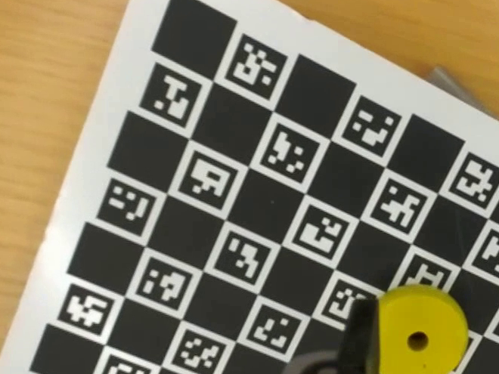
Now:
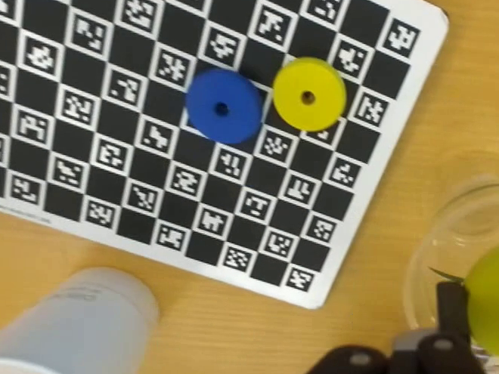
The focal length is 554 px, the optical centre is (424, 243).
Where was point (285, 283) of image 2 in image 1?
out of view
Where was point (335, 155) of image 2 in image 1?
out of view
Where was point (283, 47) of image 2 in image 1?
out of view
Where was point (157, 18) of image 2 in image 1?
out of view
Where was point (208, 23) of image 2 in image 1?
out of view
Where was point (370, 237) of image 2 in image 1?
out of view
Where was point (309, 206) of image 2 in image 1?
out of view
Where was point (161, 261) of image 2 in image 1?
out of view
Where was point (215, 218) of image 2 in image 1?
out of view
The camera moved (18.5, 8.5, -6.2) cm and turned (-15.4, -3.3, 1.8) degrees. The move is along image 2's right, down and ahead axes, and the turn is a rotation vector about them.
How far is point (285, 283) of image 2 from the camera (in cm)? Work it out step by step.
Same point in image 1: out of view, so can't triangulate
Estimated depth ≈ 35.0 cm
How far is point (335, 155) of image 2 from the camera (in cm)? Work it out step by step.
Same point in image 1: out of view, so can't triangulate
Estimated depth ≈ 30.9 cm
